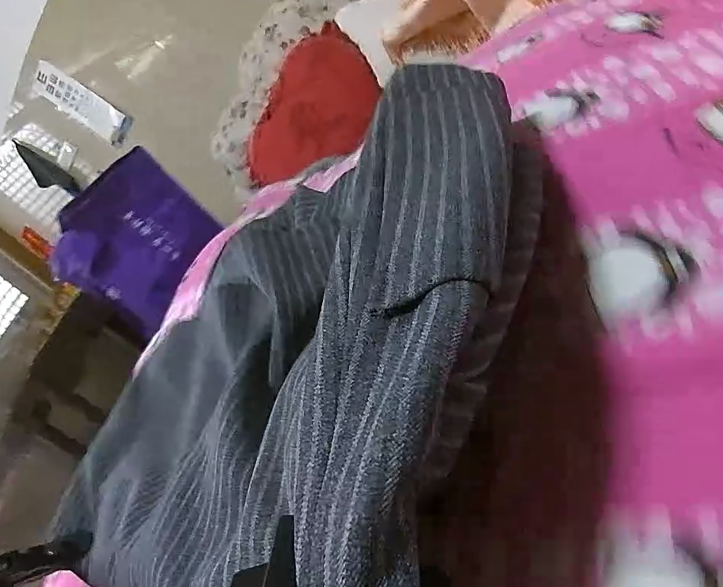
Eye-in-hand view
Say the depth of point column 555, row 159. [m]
0.241
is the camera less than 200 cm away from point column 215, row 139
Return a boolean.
True
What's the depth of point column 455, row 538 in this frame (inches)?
6.3
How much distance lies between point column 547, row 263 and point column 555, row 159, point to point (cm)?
7.0
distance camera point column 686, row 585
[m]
0.095
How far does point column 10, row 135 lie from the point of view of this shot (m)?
1.763
